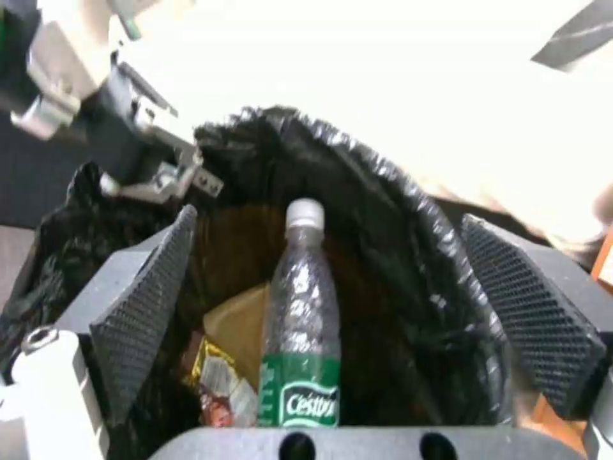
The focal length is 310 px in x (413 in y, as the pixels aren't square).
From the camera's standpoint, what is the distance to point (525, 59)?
0.483 m

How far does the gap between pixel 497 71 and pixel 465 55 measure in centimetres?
6.3

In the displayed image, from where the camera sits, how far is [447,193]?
0.548m

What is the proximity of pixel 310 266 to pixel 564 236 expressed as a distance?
627 mm

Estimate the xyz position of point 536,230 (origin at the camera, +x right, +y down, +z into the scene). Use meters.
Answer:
(0.449, 0.001, 0.602)

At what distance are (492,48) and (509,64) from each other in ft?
0.145

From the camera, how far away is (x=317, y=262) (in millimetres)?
234

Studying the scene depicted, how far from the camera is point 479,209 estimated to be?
1.895ft

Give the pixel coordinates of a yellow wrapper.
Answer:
(207, 374)

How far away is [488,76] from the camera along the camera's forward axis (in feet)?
1.560

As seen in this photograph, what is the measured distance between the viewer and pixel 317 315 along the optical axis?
0.214 m

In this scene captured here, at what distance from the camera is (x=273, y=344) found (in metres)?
0.213

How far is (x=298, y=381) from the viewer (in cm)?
19.7

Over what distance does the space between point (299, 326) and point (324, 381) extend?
30 millimetres

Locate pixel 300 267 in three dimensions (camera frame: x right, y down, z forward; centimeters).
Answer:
(-0.5, 2.1, 22.9)
